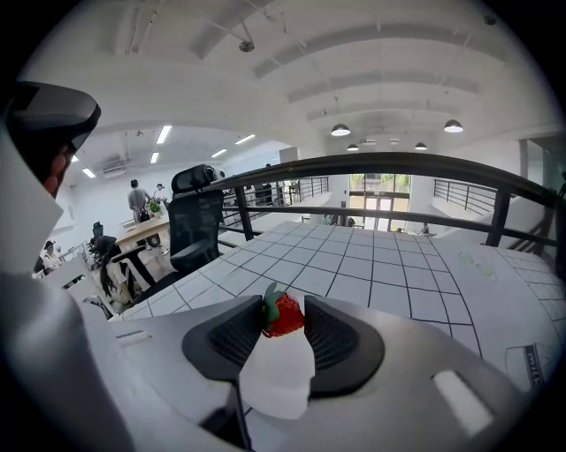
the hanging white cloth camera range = not found
closer one (the surface at 280,118, the strawberry) = the strawberry
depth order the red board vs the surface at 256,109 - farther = red board not visible
